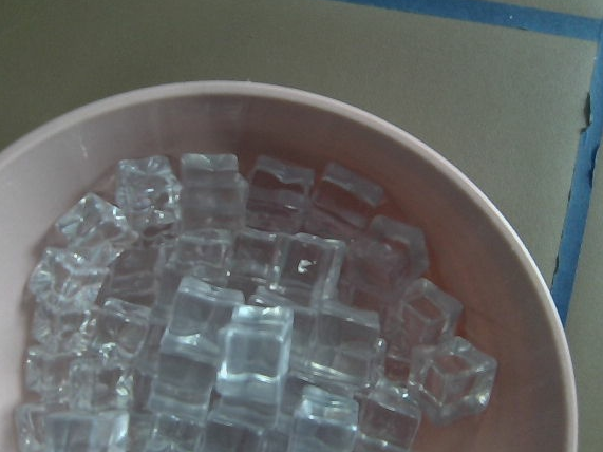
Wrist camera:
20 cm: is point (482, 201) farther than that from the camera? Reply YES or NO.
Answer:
NO
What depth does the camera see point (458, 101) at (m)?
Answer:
Its depth is about 0.228 m.
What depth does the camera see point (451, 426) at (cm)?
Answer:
Its depth is about 18.6 cm.
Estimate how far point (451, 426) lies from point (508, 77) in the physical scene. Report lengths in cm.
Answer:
I get 15.6 cm.
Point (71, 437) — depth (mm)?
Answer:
174 mm, roughly.
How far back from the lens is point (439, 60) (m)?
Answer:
The camera is 0.227 m from point (439, 60).
